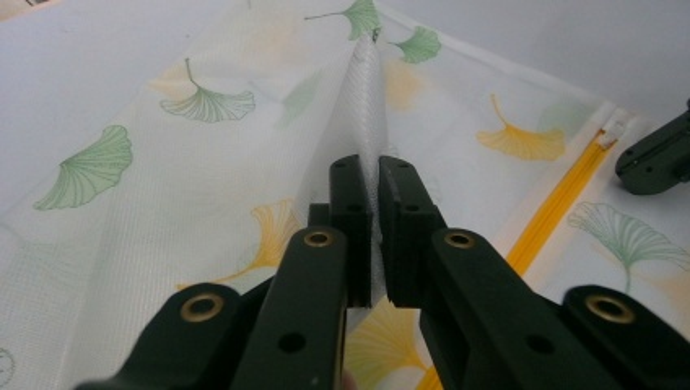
How far from the camera would you say the zipper @ (562, 208) is? I need it in cm.
about 18 cm
What's the extra depth of the spot at pixel (280, 67) beyond the spot at pixel (536, 272)? I need it in cm.
about 9 cm
What's the length of the vector from the spot at pixel (7, 184) to the zipper @ (562, 208)? I need it in cm.
about 30 cm
